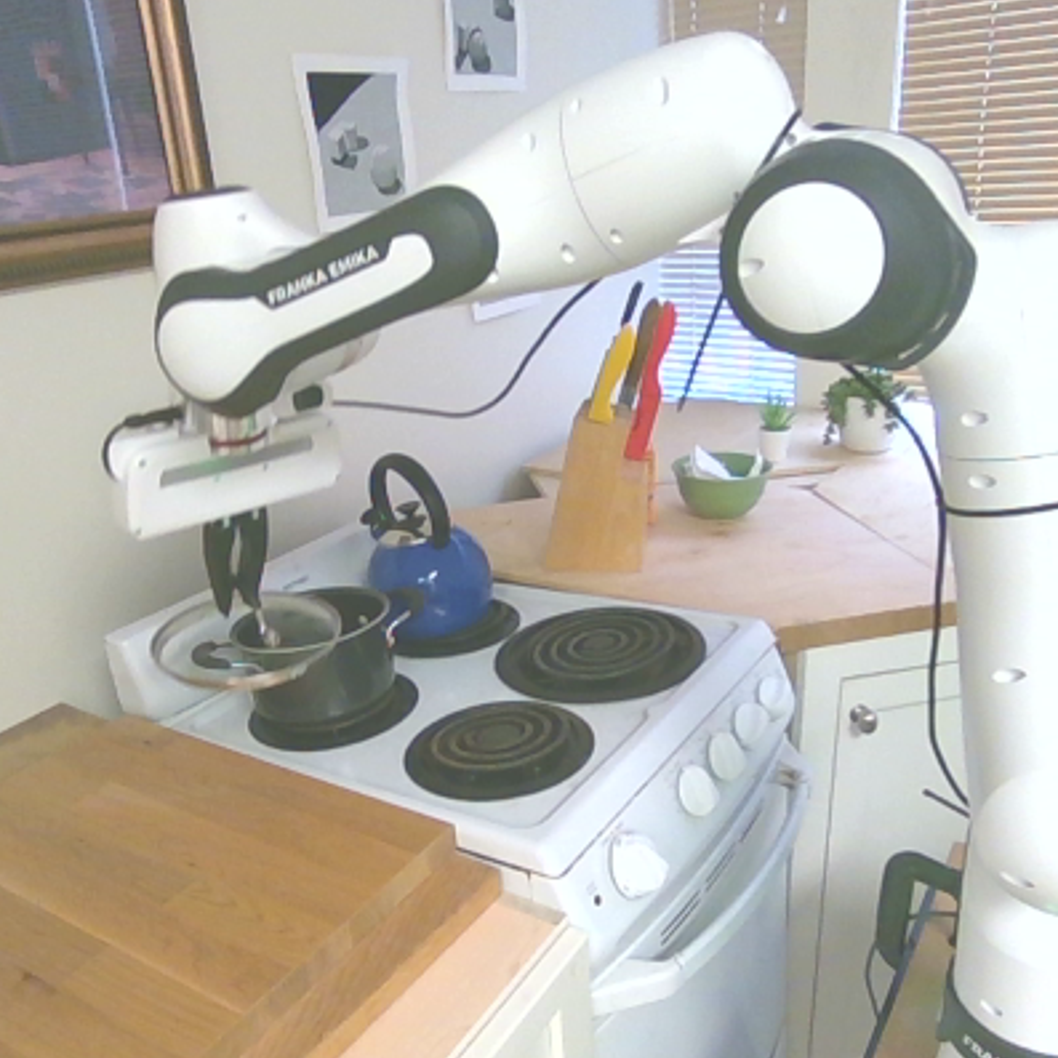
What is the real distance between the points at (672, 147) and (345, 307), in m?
0.21
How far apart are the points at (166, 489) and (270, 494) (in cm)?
9.5
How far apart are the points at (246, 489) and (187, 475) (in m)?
0.05
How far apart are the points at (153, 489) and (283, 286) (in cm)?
24.6
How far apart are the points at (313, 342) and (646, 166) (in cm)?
22.4
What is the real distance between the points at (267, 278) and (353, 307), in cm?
5.9
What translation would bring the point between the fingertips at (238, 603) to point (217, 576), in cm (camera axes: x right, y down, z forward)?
-1.3, -2.3, -2.4
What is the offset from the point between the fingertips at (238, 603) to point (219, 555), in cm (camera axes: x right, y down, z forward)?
-0.5, -4.0, -4.7
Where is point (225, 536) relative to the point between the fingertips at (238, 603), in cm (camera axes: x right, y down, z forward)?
0.1, -5.6, -5.1
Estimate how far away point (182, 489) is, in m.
0.85
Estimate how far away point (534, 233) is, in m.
0.62
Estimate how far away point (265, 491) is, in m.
0.90
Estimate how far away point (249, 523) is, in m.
0.91
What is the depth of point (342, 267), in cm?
63.5
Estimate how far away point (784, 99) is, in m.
0.57
